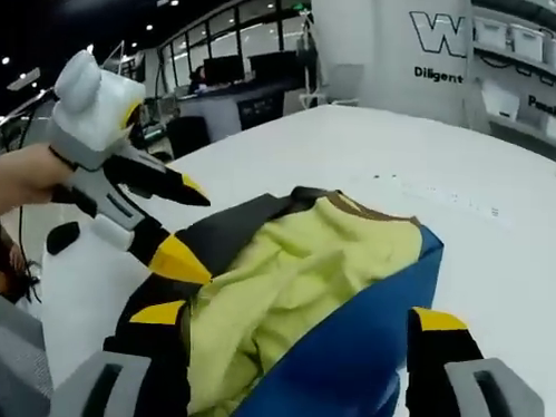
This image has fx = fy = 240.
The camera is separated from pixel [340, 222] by 27.4 cm.
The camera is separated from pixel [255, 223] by 28.2 cm.
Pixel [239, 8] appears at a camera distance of 299.0 cm.
